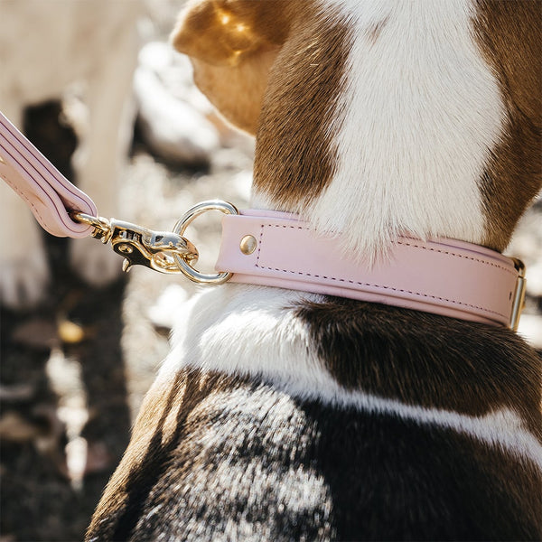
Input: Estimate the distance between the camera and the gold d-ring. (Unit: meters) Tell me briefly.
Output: 0.448 m or so.
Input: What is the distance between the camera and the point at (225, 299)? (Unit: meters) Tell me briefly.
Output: 0.428 m or so.
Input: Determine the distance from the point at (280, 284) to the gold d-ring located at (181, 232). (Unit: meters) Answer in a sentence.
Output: I get 0.060 m.
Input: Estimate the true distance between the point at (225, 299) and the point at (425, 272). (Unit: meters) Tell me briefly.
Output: Around 0.082 m.
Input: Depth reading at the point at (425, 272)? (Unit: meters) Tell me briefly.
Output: Roughly 0.398 m from the viewpoint.
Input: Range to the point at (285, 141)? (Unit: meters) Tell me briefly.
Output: 0.416 m from the camera.
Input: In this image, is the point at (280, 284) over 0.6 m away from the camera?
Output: No.
